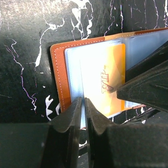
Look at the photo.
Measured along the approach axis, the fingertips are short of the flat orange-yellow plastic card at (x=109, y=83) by 20 mm.
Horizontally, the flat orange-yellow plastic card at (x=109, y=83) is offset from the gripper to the right.
